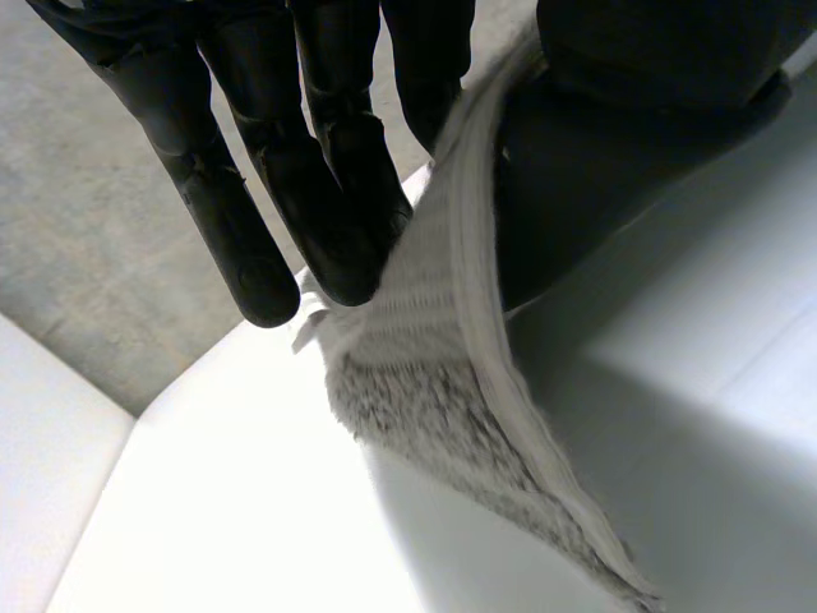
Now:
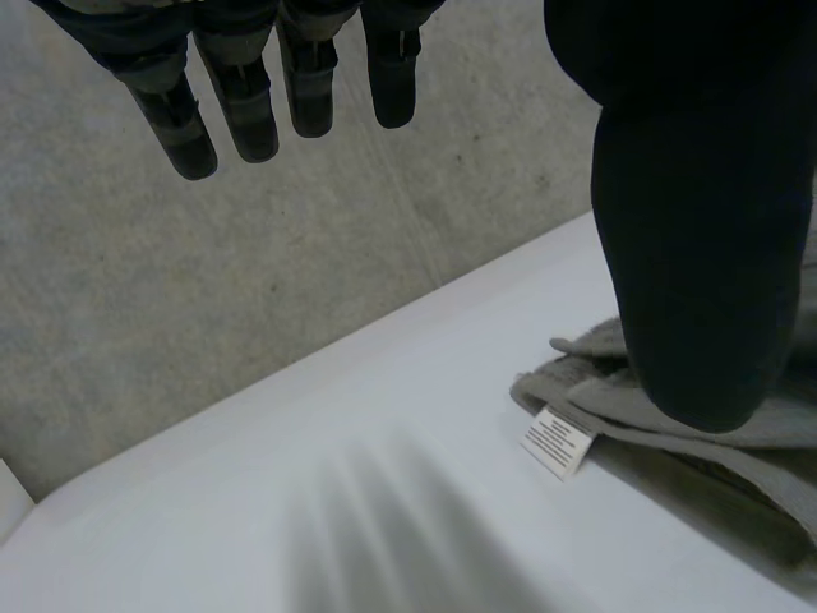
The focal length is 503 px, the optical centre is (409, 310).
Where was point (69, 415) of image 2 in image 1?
[138, 335]
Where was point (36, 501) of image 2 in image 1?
[136, 416]
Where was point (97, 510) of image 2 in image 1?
[191, 406]
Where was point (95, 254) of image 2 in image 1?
[109, 167]
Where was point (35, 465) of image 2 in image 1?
[123, 386]
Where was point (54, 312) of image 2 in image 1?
[90, 236]
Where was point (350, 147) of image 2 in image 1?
out of view
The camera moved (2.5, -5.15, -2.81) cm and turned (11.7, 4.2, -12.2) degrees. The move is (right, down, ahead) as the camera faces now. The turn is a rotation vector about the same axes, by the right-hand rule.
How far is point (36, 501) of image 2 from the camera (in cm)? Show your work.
Match in image 1: (136, 416)
Lens distortion: small
Corrected for the turn = (136, 416) rotated by (-11.7, -4.2, 12.2) degrees = (39, 464)
Disparity in y = 464 - 501 = -37 px
Pixels from centre = 464 - 310 = 154 px
Depth = (focal length × move down - pixels from centre × move ahead) / disparity = (503 × (-5.15) - 154 × (-2.81)) / (-37) = (-2590.45 - (-432.74)) / (-37) = -2157.71 / (-37) = 58.3 cm
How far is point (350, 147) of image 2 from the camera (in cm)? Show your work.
Match in image 1: out of view, so can't triangulate
Depth ≈ 65.5 cm
